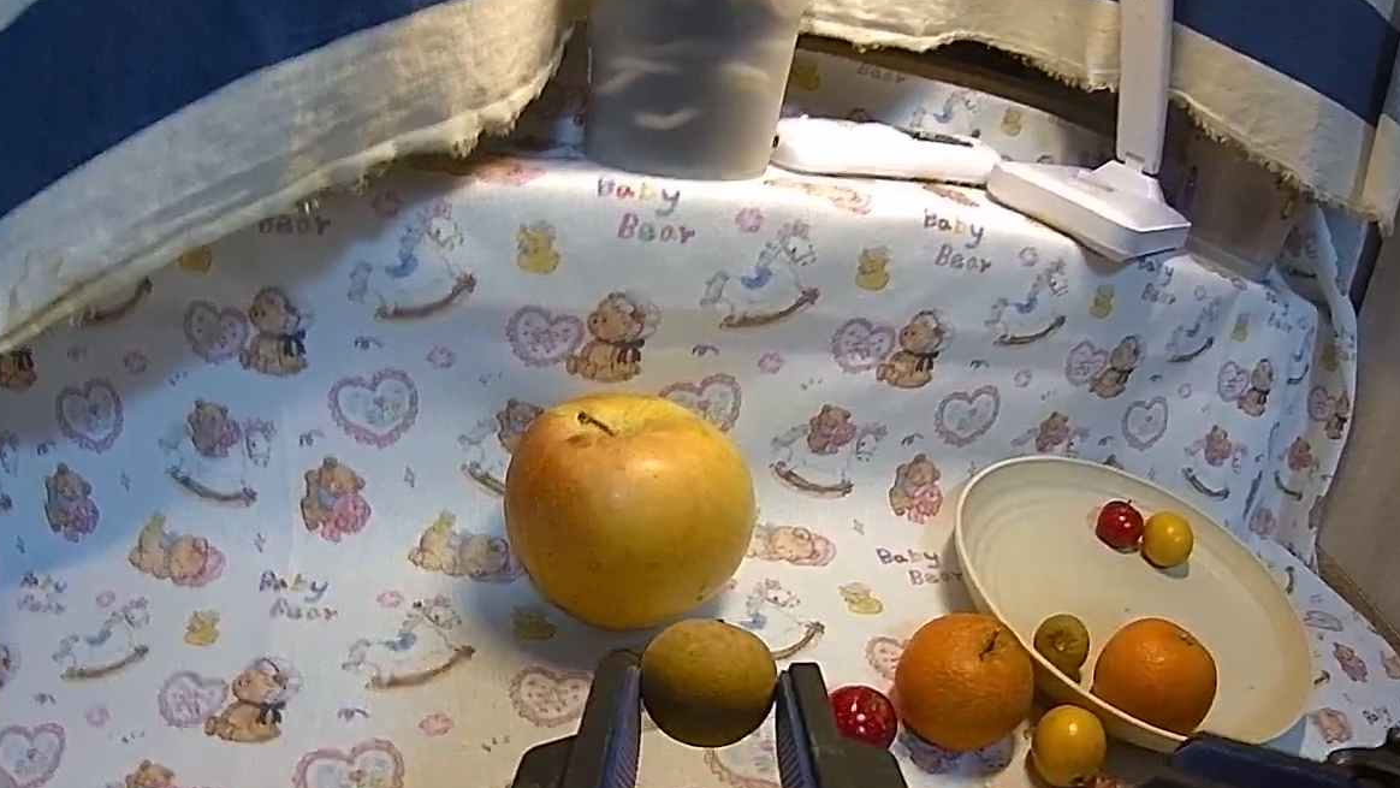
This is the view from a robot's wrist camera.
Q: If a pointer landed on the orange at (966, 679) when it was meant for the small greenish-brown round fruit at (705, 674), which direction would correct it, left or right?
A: left
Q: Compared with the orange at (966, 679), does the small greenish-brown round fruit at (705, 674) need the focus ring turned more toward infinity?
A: no
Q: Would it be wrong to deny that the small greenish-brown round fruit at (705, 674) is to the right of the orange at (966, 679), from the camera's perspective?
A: no
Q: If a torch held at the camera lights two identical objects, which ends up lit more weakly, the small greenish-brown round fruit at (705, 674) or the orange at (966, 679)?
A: the orange
